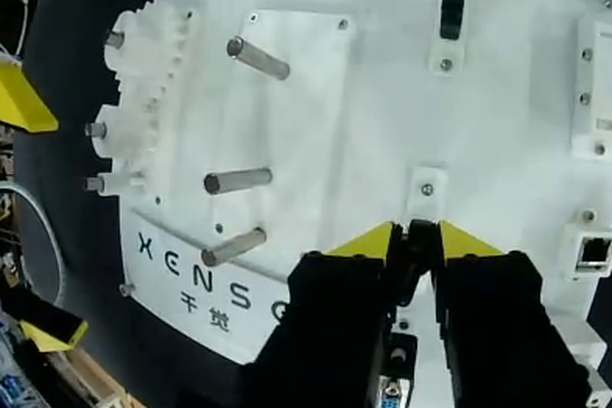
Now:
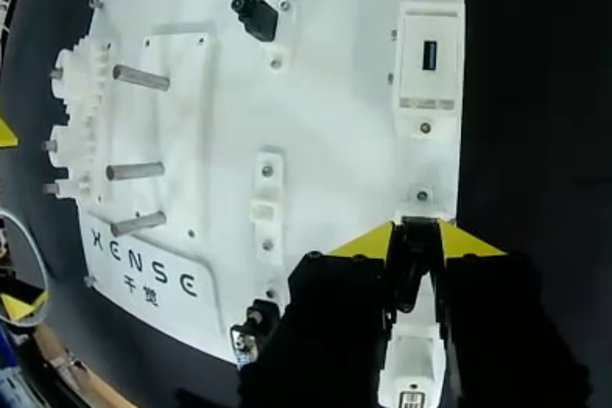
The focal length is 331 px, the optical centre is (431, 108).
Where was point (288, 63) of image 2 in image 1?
[461, 66]
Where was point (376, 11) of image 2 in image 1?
[552, 25]
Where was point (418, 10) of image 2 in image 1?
[610, 32]
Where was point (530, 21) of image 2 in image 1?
out of view
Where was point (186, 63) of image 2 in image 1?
[317, 48]
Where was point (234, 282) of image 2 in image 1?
hidden
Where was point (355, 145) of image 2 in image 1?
[530, 162]
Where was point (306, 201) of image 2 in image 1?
[467, 220]
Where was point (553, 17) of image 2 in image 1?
out of view
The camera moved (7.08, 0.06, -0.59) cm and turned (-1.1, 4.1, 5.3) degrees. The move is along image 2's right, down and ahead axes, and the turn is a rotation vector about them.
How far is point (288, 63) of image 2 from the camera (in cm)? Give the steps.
In image 1: (461, 66)
Lens distortion: too large to triangulate
Depth ≈ 15.3 cm
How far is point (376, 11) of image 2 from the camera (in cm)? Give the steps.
In image 1: (552, 25)
Lens distortion: too large to triangulate
Depth ≈ 15.7 cm
